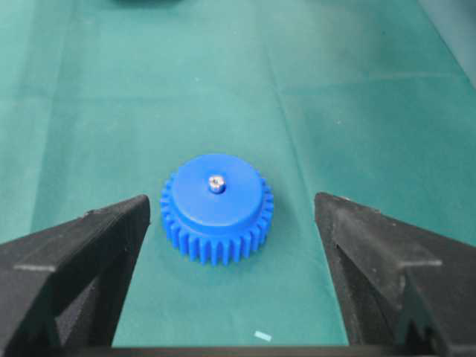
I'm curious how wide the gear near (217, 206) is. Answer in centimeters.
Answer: 9.0 centimetres, roughly.
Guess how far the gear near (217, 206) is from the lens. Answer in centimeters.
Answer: Looks like 37.0 centimetres.
